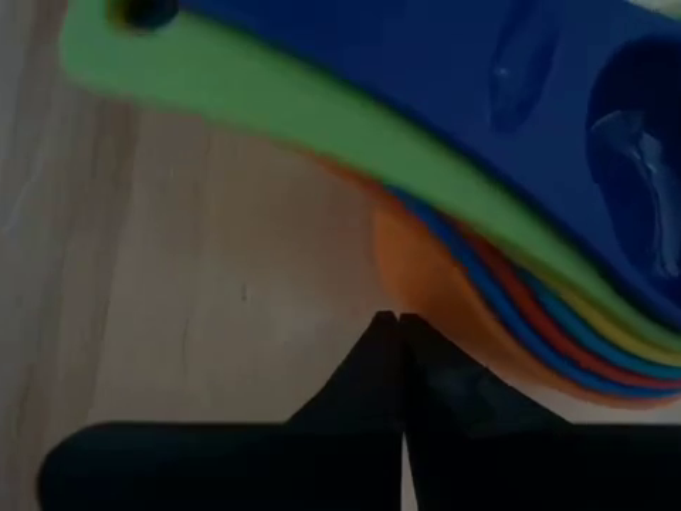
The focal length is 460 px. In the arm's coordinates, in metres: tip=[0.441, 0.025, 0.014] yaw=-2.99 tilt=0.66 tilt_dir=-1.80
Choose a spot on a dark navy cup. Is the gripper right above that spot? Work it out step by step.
Dark navy cup: at (674, 169)
Spot straight below the gripper: (406, 339)
Gap right in the picture ≈ 0.040 m
Gap up in the picture ≈ 0.030 m
Picture right, in the arm's axes = (cos(yaw), sin(yaw)) = (cos(-2.99), sin(-2.99)) = (-0.989, -0.151)
Picture up, in the arm's axes = (-sin(yaw), cos(yaw)) = (0.151, -0.989)
Move = gap right · picture right + gap up · picture up = 0.040 · (-0.989, -0.151) + 0.030 · (0.151, -0.989) = (-0.035, -0.036) m
New position = tip + move = (0.441, 0.025) + (-0.035, -0.036) = (0.406, -0.011) m
Length of the move = √((-0.035)² + (-0.036)²) = 0.050 m
Lined up (within 0.02 m)? 0.050 ≥ 0.02, so no
